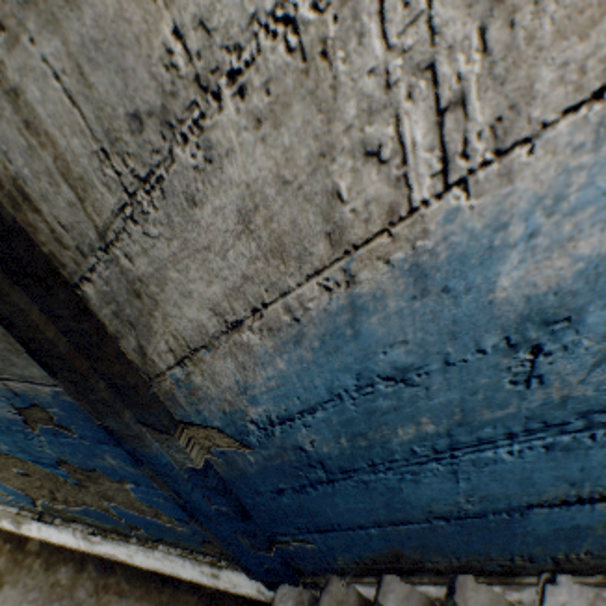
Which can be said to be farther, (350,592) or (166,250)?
(350,592)

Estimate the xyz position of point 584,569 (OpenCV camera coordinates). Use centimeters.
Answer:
(72, 69, 151)

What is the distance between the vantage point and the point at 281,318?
1.06m

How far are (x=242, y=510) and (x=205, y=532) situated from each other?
0.37 m

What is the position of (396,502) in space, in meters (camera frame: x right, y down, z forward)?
(0.24, 0.53, 1.52)

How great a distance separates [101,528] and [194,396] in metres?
1.86

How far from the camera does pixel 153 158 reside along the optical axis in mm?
861

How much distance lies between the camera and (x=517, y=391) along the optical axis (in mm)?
1032

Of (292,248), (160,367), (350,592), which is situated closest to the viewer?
(292,248)

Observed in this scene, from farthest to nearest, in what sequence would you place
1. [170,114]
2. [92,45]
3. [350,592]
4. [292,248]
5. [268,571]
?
[268,571] → [350,592] → [292,248] → [170,114] → [92,45]

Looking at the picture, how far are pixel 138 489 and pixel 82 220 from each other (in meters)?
1.40

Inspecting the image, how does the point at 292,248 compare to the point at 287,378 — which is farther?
the point at 287,378

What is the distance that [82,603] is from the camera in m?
2.77

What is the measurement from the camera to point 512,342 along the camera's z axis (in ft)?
3.11

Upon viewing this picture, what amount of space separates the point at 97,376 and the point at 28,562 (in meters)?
2.32

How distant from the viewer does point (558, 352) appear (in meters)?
0.93

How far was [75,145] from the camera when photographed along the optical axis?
2.87 feet

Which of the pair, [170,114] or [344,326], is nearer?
[170,114]

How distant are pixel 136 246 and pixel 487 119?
59 cm

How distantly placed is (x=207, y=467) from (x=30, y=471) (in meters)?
1.13

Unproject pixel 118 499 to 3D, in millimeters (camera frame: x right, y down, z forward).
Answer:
(-757, 806, 2286)

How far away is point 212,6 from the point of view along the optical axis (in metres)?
0.68

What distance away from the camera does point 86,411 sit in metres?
1.56
